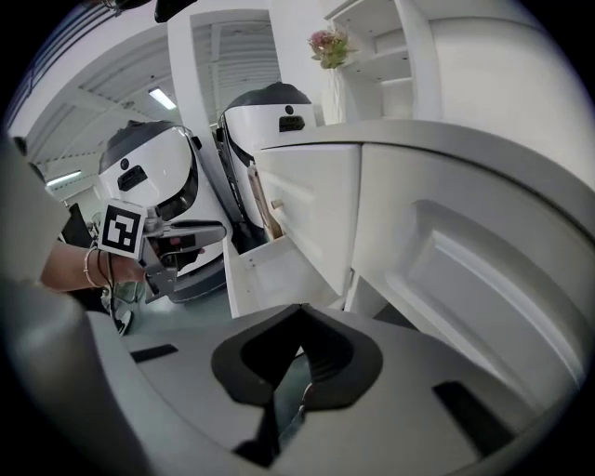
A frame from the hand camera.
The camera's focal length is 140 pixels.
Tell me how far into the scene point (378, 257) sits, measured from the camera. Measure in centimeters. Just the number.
12.0
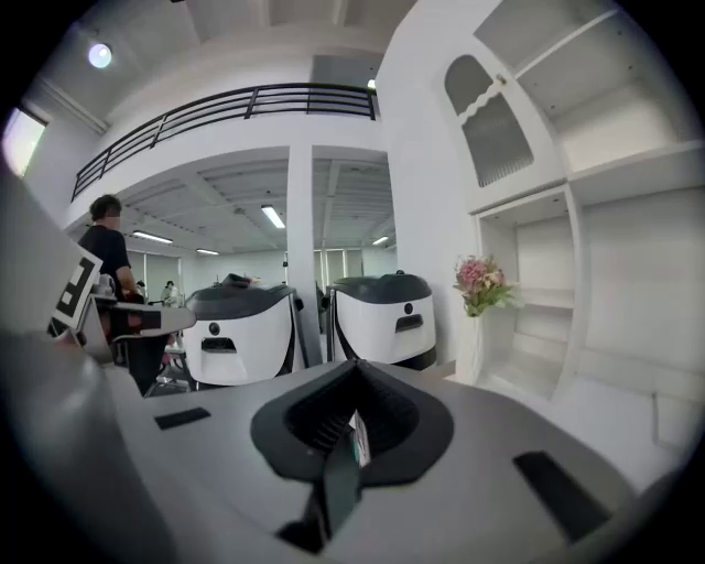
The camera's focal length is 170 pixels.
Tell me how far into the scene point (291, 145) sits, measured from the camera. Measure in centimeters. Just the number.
124.2
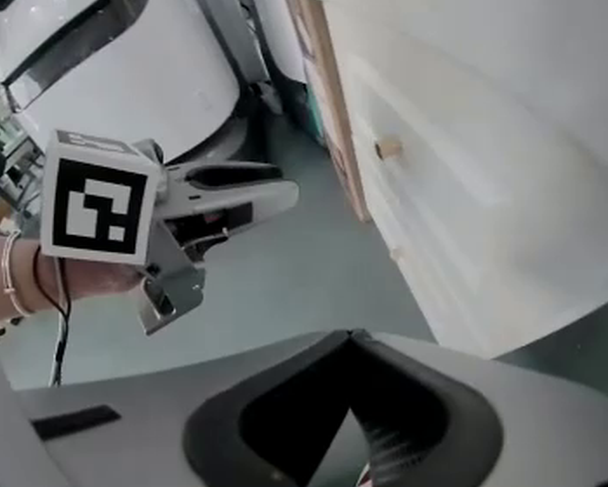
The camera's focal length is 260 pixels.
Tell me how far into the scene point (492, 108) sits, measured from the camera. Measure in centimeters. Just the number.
9.2
